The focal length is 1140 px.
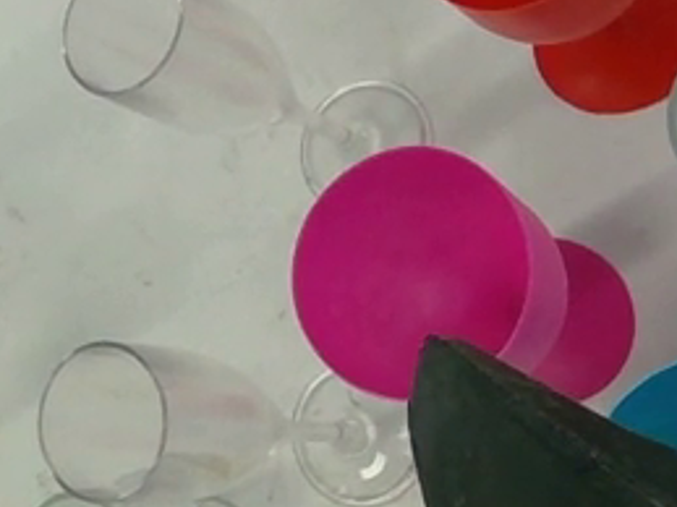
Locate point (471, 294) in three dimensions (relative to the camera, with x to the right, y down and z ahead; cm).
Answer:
(4.0, 1.2, 37.7)

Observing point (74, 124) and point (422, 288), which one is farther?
point (74, 124)

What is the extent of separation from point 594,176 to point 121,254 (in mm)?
258

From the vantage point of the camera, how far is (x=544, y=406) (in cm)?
11.8

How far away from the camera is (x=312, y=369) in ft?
1.902

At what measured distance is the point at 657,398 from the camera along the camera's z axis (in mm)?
349

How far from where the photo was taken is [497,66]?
56.3cm

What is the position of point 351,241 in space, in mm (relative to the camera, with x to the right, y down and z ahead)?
(3, -4, 398)

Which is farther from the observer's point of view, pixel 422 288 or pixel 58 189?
pixel 58 189

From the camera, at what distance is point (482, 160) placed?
559 millimetres

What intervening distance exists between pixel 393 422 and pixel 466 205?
0.654 ft

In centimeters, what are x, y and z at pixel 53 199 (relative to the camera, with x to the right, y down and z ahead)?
(-17.1, -3.2, 66.6)

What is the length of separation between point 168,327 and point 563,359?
21.2cm

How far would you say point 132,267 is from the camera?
0.633m

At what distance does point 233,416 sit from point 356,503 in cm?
15.8

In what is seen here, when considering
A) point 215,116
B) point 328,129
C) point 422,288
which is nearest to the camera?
point 422,288

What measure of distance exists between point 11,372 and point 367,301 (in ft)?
1.113

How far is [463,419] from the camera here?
0.433 feet

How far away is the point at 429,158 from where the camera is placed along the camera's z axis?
1.273 feet

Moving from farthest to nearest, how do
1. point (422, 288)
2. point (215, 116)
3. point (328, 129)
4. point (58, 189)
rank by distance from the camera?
point (58, 189) > point (328, 129) > point (215, 116) > point (422, 288)

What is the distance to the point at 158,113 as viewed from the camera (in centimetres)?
41.8

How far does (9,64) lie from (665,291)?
1.349 ft
